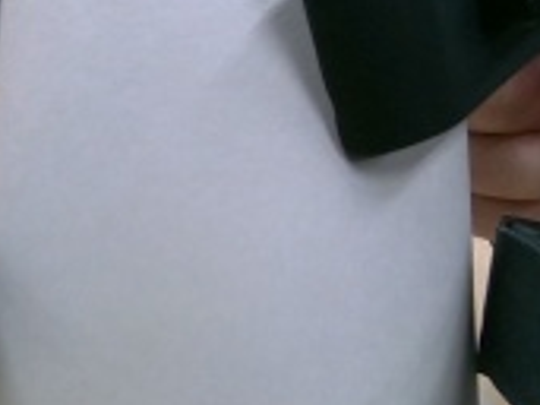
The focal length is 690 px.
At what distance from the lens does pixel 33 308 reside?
0.274 ft

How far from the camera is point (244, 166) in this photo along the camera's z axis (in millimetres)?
78

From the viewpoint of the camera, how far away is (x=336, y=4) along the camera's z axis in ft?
0.236

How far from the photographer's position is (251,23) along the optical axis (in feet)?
0.253

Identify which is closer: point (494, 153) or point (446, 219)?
point (446, 219)

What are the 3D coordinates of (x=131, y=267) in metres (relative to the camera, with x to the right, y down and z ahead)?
(-0.016, 0.008, 0.079)

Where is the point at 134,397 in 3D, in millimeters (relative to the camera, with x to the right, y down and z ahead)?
(-16, 23, 80)

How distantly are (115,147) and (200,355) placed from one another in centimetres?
2.6

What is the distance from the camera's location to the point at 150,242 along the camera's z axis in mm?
79

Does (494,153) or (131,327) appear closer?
(131,327)

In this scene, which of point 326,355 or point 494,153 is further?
point 494,153

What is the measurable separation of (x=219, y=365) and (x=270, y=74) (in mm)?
34

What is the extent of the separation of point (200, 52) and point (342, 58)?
0.016m

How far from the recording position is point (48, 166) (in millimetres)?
82

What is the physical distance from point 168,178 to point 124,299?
1.5 centimetres

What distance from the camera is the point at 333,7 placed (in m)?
0.072

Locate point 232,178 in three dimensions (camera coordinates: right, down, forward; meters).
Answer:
(-0.005, -0.003, 0.078)

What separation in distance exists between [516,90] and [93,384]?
4.60 inches

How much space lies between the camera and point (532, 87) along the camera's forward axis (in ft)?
0.524

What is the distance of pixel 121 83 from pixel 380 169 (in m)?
0.032

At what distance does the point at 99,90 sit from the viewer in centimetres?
7.9
